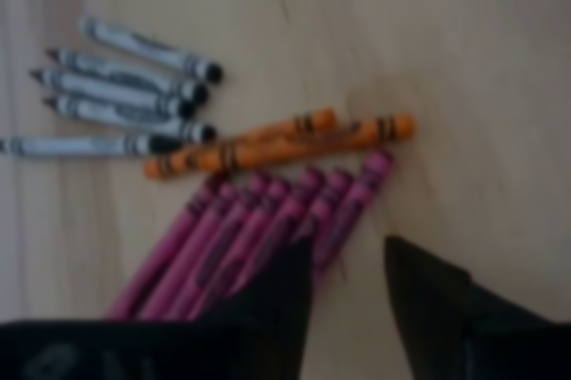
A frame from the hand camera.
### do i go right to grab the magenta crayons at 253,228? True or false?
False

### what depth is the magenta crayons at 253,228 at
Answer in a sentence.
Its depth is about 13.0 cm.

